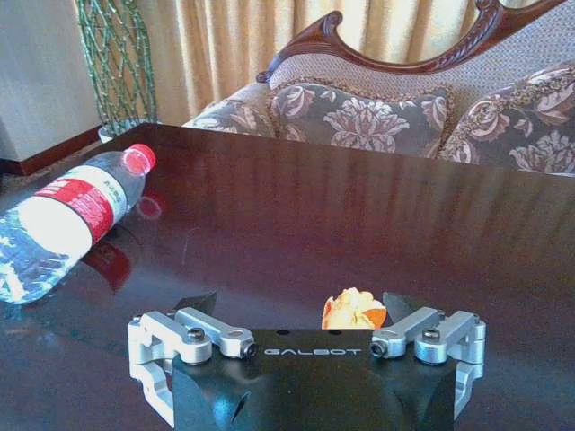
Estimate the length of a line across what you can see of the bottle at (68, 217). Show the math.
Physical size: about 6.0 cm
Edges: (40, 189), (94, 243)
Size in the image = sqrt((94 - 40)^2 + (243 - 189)^2) = 76 px
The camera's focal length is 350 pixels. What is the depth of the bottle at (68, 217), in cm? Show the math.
Distance = focal length * physical size / size in the image = 350 * 6.0 / 76 = 27.6 cm
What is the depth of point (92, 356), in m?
0.23
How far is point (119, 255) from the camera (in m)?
0.31
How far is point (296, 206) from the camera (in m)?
0.38
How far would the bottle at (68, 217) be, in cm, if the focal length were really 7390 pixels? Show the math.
Distance = focal length * physical size / size in the image = 7390 * 6.0 / 76 = 583.4 cm
